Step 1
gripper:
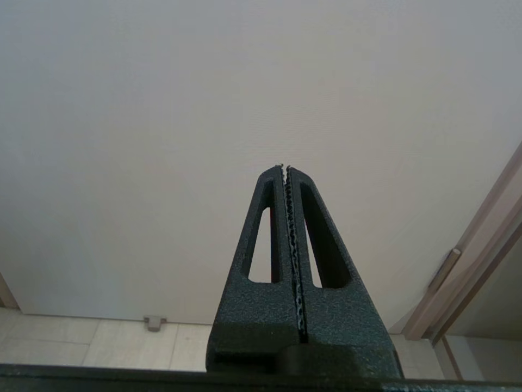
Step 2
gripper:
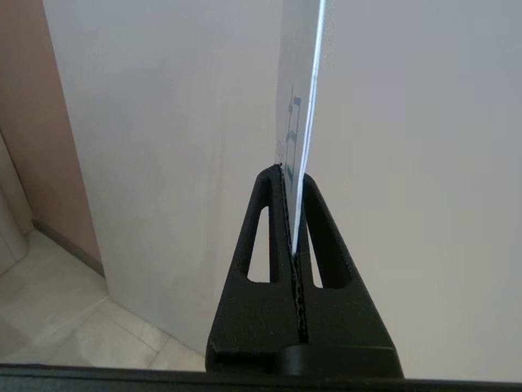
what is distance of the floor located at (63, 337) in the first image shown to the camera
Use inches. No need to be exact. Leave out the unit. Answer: 30
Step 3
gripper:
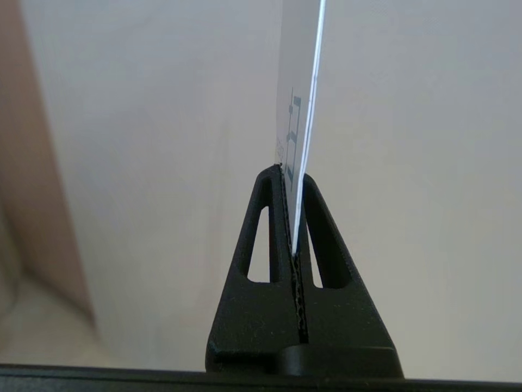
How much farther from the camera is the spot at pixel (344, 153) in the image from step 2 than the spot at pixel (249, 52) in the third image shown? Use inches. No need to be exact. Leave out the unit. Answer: 2
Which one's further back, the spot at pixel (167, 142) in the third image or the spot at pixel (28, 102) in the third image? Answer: spot at pixel (28, 102) in the third image
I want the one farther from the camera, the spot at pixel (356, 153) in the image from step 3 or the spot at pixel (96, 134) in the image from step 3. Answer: spot at pixel (96, 134) in the image from step 3
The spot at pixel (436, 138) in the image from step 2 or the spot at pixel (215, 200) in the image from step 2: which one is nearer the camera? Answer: spot at pixel (436, 138) in the image from step 2
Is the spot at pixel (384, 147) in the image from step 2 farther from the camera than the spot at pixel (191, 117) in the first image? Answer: No
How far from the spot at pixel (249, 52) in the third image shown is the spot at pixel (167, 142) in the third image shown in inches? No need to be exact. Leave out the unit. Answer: 6
